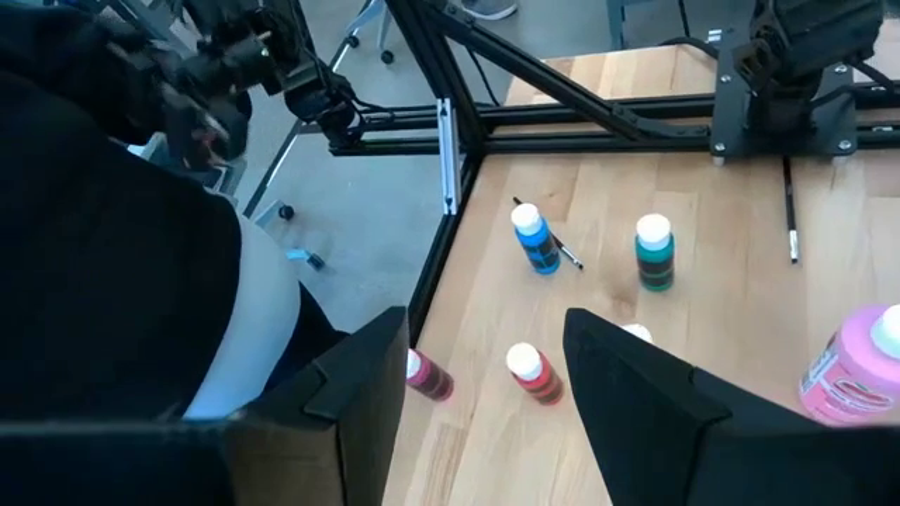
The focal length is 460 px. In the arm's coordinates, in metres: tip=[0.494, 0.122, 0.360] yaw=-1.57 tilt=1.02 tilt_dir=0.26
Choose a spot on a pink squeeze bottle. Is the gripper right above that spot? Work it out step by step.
Pink squeeze bottle: at (851, 380)
Where the gripper would land: (630, 500)
Gap right in the image ≈ 0.154 m
Gap up in the image ≈ 0.049 m
Image right, in the arm's axes = (cos(yaw), sin(yaw)) = (cos(-1.57), sin(-1.57)) = (0.001, -1.000)
Image up, in the arm's axes = (-sin(yaw), cos(yaw)) = (1.000, 0.001)
Move = gap right × image right + gap up × image up = 0.154 × (0.001, -1.000) + 0.049 × (1.000, 0.001) = (0.049, -0.154) m
New position = tip + move = (0.494, 0.122) + (0.049, -0.154) = (0.543, -0.032) m
Distance to move = √(0.049² + (-0.154)²) = 0.162 m
Lined up (within 0.02 m)? 0.162 ≥ 0.02, so no
